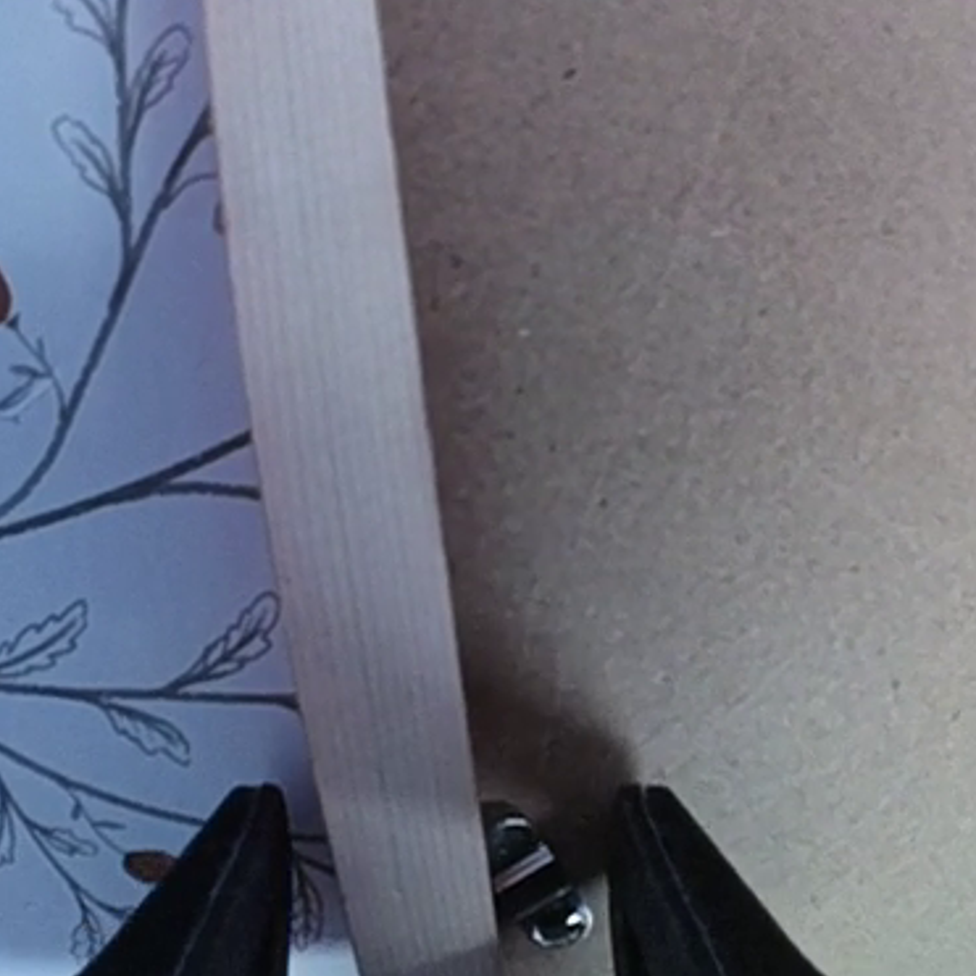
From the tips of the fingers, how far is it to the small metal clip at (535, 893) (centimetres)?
1.5
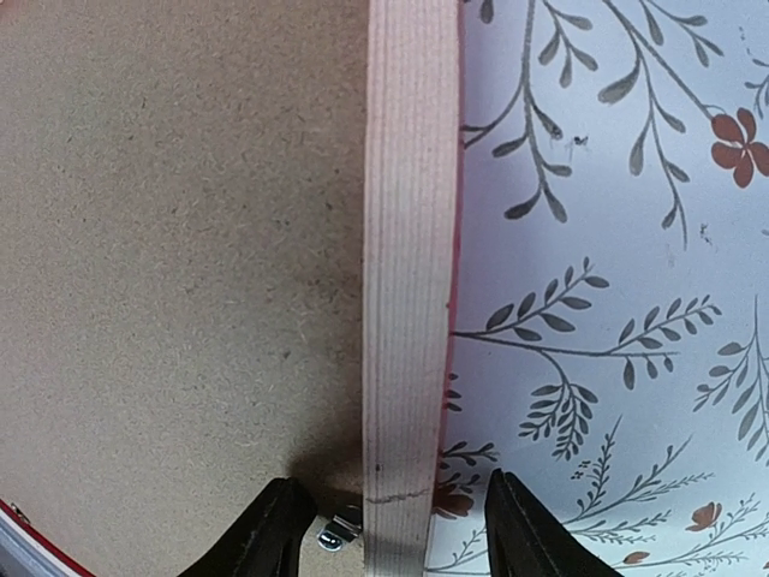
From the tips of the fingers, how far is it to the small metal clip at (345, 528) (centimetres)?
2.5
